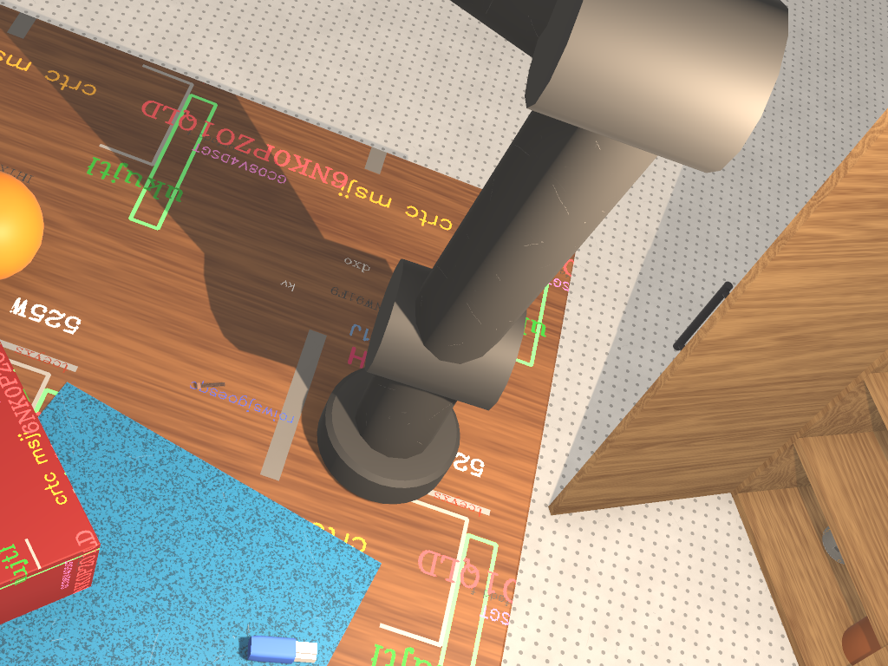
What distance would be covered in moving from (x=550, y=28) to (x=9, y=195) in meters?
0.50

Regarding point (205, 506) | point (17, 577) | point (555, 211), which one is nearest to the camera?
point (555, 211)

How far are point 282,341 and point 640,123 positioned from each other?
519mm

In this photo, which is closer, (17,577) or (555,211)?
(555,211)

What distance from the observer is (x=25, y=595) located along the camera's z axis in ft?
2.57

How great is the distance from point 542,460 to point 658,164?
717 millimetres

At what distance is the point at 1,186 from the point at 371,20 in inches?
58.12

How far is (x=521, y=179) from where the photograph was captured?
2.040 feet

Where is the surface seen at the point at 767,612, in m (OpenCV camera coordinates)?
(0.474, 0.411, 1.841)

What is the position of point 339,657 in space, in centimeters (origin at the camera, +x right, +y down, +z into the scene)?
(-7.2, 22.4, 86.3)

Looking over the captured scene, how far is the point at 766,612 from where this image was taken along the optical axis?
1.84 meters

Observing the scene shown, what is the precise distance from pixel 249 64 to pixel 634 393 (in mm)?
851

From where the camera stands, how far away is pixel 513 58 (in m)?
2.35

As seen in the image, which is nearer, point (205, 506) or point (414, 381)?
point (414, 381)

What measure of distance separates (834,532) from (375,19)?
3.991ft

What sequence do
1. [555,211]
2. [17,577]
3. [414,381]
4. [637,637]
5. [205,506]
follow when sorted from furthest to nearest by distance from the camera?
[637,637] → [205,506] → [414,381] → [17,577] → [555,211]

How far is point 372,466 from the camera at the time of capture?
0.91 meters

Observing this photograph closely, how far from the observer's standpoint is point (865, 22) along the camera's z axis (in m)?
2.79

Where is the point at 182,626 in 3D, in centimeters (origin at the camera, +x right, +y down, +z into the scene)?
(-17.5, 19.7, 84.0)

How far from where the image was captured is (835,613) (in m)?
1.86

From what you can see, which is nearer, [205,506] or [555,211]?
[555,211]

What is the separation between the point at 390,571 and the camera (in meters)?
0.91

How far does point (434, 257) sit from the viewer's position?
1.09m
